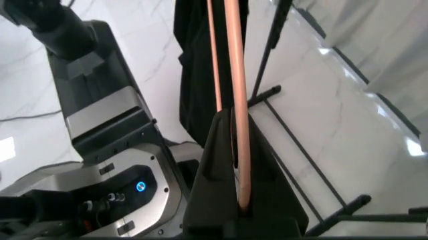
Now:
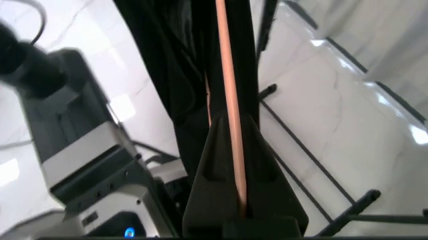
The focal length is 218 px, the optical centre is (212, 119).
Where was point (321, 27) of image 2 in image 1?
[329, 36]
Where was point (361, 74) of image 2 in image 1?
[363, 84]
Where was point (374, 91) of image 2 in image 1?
[374, 102]
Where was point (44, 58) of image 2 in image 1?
[79, 23]
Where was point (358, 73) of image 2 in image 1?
[360, 84]
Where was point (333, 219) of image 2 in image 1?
[323, 218]
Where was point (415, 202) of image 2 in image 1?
[403, 210]
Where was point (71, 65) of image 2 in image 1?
[100, 35]
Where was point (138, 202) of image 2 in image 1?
[152, 158]
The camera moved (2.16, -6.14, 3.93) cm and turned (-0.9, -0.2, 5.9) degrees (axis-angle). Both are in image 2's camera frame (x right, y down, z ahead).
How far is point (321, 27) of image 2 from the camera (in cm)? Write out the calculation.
Match in image 1: (329, 36)
Lens distortion: small
With the camera's turn undone = (329, 36) rotated by (0.9, 0.2, -5.9) degrees = (321, 20)
Disparity in y = 20 - 27 = -7 px, too small to triangulate
Depth by eye ~ 136.7 cm
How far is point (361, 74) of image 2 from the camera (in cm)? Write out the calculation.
Match in image 1: (363, 84)
Lens distortion: small
With the camera's turn undone = (363, 84) rotated by (0.9, 0.2, -5.9) degrees = (360, 65)
Disparity in y = 65 - 74 = -9 px, too small to triangulate
Depth by eye ~ 132.3 cm
